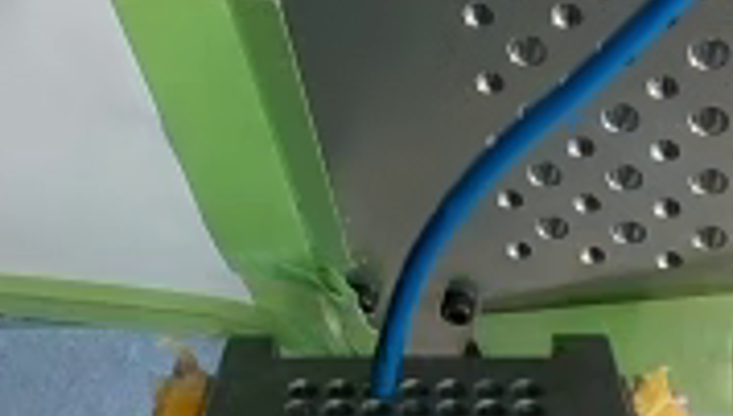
farther from viewpoint point (249, 261) vs the green tape at (195, 30) - point (249, 261)
estimated depth of point (644, 187) - 31.1 centimeters
point (500, 203) observed depth - 32.9 centimeters
deeper of point (80, 224) and point (18, 47) - point (80, 224)
camera depth of point (183, 240) - 38.5 centimeters
sensor-to-point (730, 315) distance - 33.4 centimeters
the green tape at (195, 30)–point (730, 315) distance - 16.1 centimeters
